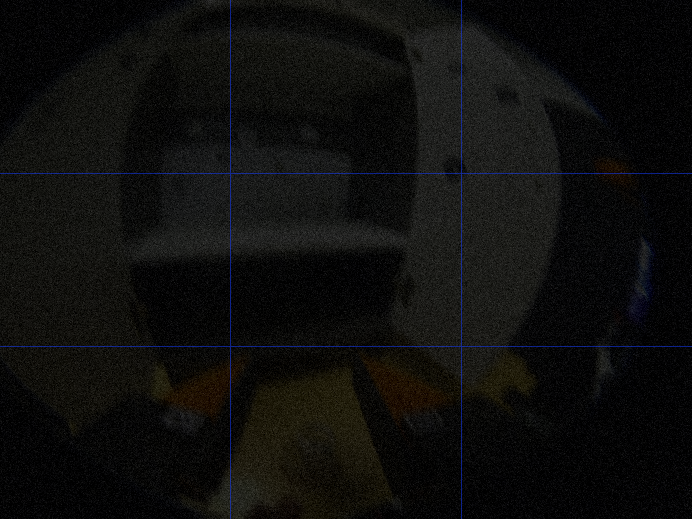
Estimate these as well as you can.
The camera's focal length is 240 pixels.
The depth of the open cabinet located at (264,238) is 31.6 cm.
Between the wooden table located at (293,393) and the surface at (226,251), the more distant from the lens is the wooden table located at (293,393).
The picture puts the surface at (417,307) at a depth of 36.6 cm.
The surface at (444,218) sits 32.4 cm from the camera.
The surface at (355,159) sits 55.8 cm from the camera.
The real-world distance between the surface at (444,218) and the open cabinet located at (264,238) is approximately 27.0 cm.
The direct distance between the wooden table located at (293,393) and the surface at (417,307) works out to 28.3 cm.
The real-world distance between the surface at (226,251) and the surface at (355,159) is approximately 45.5 cm.
